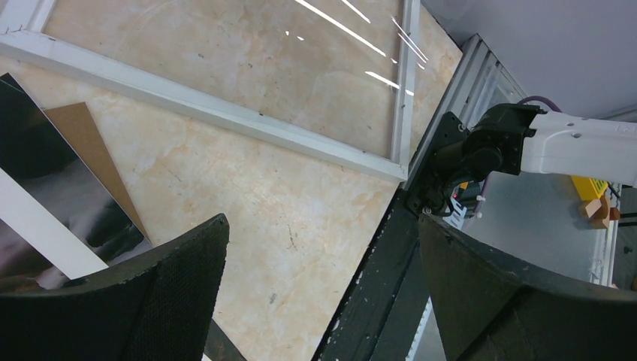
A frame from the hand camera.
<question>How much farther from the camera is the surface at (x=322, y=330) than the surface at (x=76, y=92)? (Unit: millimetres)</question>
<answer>Roughly 78 millimetres</answer>
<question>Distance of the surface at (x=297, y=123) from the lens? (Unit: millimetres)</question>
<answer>Roughly 407 millimetres</answer>
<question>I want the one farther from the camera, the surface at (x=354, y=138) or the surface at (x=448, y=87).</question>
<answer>The surface at (x=448, y=87)</answer>
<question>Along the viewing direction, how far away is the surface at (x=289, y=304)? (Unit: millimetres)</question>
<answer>Roughly 362 millimetres</answer>
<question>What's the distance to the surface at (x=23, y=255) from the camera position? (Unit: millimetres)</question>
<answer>Roughly 258 millimetres</answer>
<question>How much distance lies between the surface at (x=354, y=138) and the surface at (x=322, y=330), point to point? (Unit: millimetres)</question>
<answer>Roughly 246 millimetres</answer>
